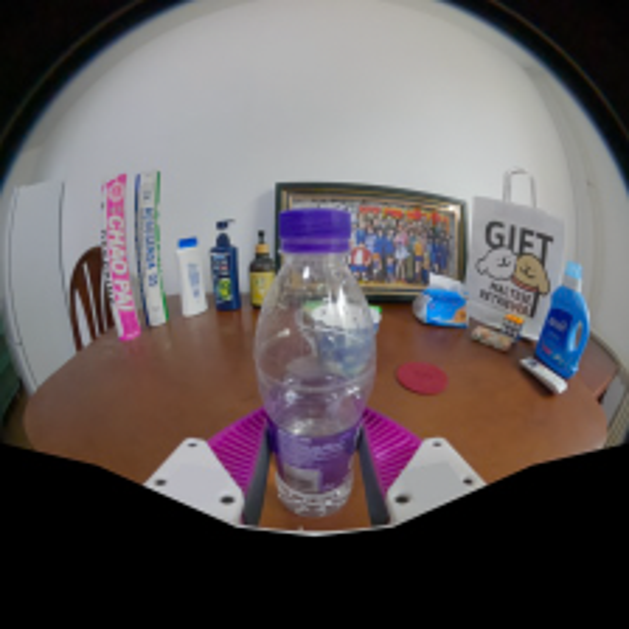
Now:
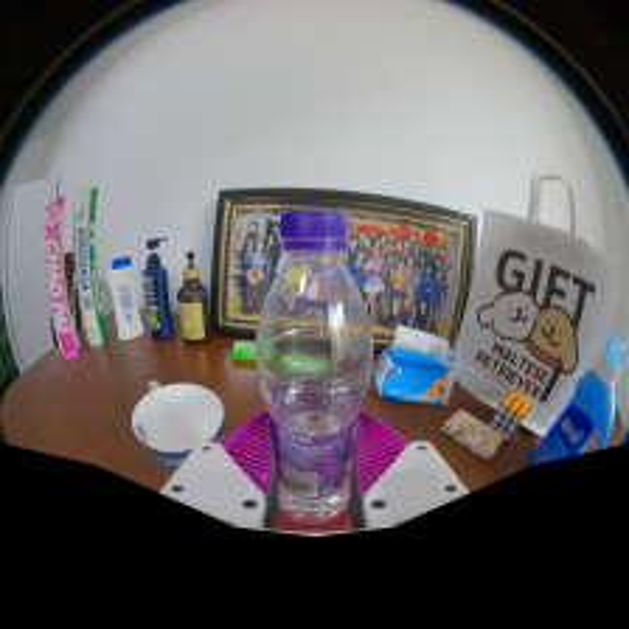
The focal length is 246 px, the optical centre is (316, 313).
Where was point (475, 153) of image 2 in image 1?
[462, 153]
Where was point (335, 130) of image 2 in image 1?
[360, 138]
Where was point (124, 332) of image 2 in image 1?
[192, 307]
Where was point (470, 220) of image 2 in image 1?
[462, 204]
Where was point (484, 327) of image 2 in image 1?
[481, 273]
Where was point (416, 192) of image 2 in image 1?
[422, 185]
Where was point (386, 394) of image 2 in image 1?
[429, 320]
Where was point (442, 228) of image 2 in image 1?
[442, 211]
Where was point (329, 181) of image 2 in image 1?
[359, 177]
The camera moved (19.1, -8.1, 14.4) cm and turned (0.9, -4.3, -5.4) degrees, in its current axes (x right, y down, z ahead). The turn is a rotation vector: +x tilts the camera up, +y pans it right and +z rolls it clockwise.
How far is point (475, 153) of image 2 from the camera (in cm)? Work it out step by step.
Match in image 1: (462, 153)
Lens distortion: too large to triangulate
Estimated depth ≈ 43.2 cm
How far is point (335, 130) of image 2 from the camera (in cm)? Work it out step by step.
Match in image 1: (360, 138)
Lens distortion: too large to triangulate
Estimated depth ≈ 47.1 cm
